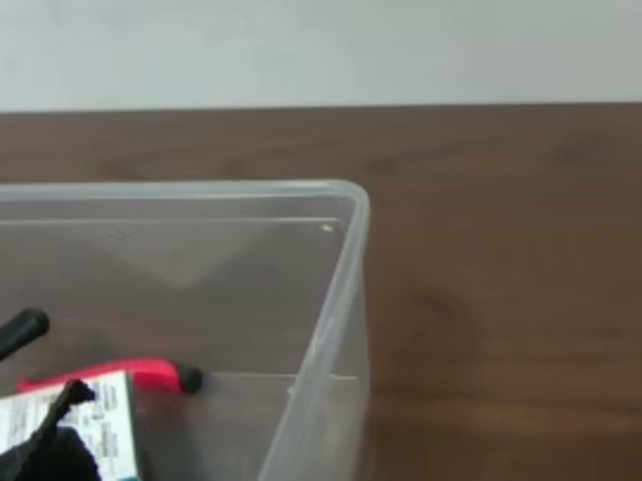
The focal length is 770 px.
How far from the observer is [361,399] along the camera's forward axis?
328 millimetres

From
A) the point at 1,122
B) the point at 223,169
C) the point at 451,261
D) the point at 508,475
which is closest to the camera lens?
the point at 508,475

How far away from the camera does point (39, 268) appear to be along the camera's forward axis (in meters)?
0.373

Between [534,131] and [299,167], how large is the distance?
17.4 centimetres

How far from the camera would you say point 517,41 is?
0.569 metres

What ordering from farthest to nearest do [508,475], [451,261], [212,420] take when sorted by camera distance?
1. [451,261]
2. [212,420]
3. [508,475]

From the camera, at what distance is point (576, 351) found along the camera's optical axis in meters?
0.348

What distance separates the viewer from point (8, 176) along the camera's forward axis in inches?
23.96

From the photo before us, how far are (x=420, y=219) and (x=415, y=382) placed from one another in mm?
144

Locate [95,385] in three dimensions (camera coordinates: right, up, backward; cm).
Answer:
(-8.6, -5.7, -32.6)

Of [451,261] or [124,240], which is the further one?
[451,261]

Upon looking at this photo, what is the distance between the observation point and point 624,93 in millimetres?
568

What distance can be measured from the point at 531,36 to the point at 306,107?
195mm

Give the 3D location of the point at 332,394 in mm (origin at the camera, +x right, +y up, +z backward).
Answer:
(5, -47, -241)

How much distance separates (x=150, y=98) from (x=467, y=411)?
456 millimetres

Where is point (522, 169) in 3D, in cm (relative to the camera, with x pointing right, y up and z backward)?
(13.7, 4.8, -50.6)

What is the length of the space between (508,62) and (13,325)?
39.1 cm

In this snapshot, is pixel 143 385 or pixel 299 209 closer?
pixel 299 209

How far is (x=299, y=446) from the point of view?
7.86 inches

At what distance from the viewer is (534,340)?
0.360 metres

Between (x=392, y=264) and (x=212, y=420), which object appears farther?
(x=392, y=264)

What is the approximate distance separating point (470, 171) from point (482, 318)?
15.9 cm

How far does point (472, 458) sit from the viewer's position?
30.8 cm
